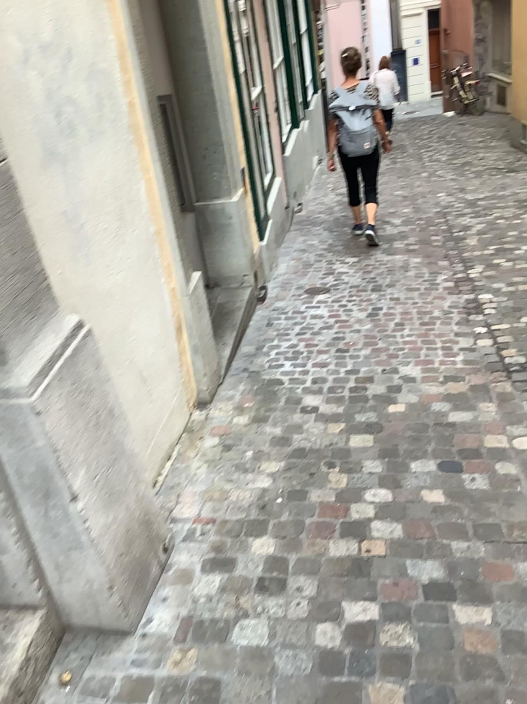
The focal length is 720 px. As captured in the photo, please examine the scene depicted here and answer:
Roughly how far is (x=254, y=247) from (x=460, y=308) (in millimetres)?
1397

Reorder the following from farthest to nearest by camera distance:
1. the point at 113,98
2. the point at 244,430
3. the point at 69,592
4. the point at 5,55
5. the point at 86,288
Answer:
the point at 244,430, the point at 113,98, the point at 86,288, the point at 69,592, the point at 5,55

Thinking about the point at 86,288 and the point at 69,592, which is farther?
the point at 86,288

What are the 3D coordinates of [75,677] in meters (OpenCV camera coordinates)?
(-0.48, 0.84, 1.86)

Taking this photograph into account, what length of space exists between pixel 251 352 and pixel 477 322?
1293 millimetres

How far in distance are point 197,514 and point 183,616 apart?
1.71 feet

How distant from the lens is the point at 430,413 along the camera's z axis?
10.2ft

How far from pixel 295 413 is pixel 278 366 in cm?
55

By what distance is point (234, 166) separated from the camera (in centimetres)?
443

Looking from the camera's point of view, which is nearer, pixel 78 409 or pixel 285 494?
pixel 78 409

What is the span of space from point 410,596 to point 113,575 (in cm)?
84

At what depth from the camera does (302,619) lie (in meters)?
1.99

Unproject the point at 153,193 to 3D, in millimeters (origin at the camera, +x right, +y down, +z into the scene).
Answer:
(-426, -613, 2789)

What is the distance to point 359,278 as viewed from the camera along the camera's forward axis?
4973 mm

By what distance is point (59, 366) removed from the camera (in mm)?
1821

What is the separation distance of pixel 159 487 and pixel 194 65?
266 centimetres

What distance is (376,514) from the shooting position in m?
2.44

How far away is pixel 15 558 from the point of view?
6.45 ft

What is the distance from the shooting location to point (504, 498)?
97.3 inches

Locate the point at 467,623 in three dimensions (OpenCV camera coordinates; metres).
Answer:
(0.55, 0.73, 1.94)

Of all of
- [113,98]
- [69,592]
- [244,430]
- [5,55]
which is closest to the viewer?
[5,55]

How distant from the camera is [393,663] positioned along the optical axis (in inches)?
72.0
